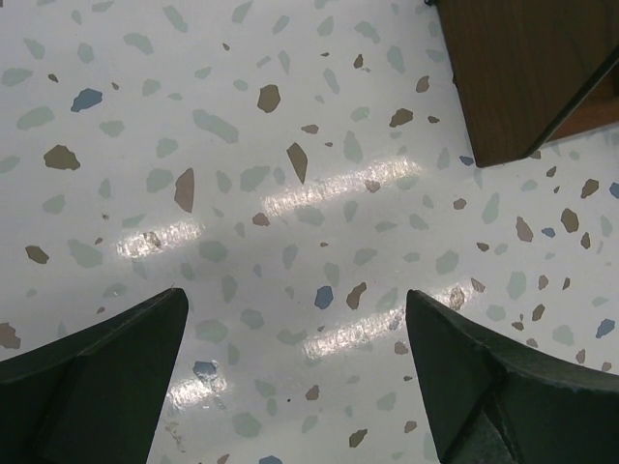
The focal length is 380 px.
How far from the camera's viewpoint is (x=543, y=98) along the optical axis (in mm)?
200

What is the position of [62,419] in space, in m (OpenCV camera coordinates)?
(-0.051, 0.037, 0.074)

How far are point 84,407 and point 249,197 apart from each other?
173 mm

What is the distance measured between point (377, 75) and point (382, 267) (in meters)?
0.131

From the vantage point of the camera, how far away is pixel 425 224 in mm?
263

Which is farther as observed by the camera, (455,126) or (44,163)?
(455,126)

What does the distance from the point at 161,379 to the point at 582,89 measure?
221mm

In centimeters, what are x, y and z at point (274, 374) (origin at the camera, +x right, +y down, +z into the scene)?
(-2.7, 9.1, 24.4)

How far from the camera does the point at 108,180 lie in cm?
22.8

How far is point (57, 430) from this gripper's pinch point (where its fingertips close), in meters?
0.087

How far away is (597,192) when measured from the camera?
0.288 metres

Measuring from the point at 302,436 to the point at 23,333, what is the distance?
18.1cm

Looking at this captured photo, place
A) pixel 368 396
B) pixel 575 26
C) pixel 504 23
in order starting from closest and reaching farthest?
pixel 575 26 → pixel 504 23 → pixel 368 396

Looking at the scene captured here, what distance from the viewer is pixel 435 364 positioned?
11.2 cm

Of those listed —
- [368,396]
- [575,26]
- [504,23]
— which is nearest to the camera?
[575,26]

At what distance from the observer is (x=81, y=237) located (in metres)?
0.225

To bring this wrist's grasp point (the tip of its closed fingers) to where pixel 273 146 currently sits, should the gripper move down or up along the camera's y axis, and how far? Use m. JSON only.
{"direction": "up", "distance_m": 0.082}

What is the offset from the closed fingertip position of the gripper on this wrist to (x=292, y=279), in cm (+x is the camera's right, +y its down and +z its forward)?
(-0.7, 0.5, 9.9)

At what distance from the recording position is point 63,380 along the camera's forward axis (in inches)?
2.93

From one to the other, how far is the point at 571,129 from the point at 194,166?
23.7 centimetres

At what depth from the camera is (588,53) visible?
0.559ft

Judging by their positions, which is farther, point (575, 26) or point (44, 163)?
point (44, 163)

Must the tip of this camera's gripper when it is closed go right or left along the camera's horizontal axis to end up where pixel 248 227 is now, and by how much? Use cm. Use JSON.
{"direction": "left", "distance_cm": 3.5}

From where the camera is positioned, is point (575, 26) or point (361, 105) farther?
point (361, 105)

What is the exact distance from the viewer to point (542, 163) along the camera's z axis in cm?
28.0

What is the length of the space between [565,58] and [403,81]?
4.01 inches

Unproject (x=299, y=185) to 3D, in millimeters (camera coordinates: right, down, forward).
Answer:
(-11, -33, 248)
